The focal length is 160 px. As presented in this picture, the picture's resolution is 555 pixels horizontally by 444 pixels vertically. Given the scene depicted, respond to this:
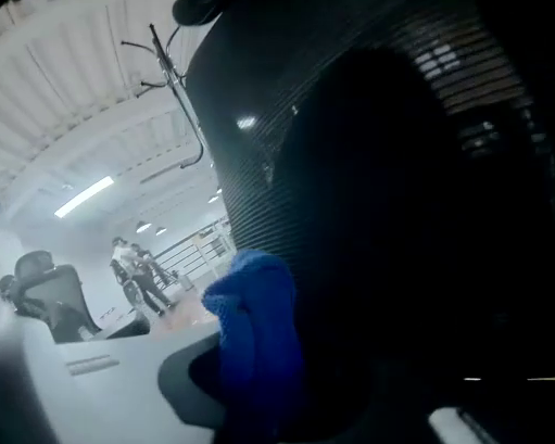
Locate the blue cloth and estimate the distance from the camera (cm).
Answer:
(255,328), 7.0 cm

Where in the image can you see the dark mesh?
[374, 177]

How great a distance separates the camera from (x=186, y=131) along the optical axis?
3105 mm

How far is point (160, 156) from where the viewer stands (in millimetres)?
3366

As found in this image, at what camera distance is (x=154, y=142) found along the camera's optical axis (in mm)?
2742

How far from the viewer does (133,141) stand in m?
2.263

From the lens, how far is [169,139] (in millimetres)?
2983

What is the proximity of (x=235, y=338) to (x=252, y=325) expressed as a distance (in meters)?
0.011

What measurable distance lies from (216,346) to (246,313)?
0.023 m

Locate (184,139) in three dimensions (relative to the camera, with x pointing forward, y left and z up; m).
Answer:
(3.321, 2.145, 1.970)

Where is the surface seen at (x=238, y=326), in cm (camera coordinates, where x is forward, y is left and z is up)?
(6.9, 1.9, -5.0)

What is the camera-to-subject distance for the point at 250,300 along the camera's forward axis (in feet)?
0.248

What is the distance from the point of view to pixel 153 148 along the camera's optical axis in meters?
2.875

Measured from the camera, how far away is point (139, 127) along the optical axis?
2097 mm
